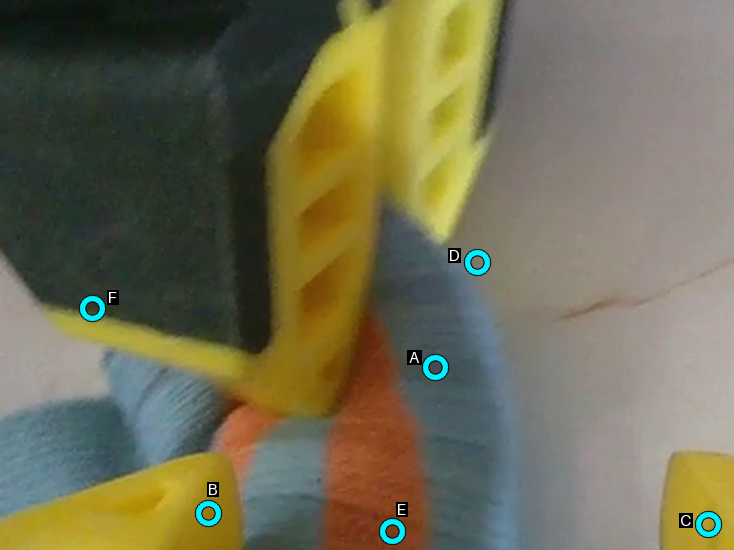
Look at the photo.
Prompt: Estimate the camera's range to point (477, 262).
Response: 14.7 cm

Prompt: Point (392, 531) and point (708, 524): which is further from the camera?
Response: Point (392, 531)

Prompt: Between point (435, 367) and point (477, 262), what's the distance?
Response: 4.0 cm

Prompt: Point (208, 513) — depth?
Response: 8.8 cm

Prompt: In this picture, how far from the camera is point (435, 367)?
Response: 11.0 cm

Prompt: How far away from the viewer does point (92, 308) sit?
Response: 10.3 cm

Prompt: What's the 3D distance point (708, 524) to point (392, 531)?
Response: 3.7 cm

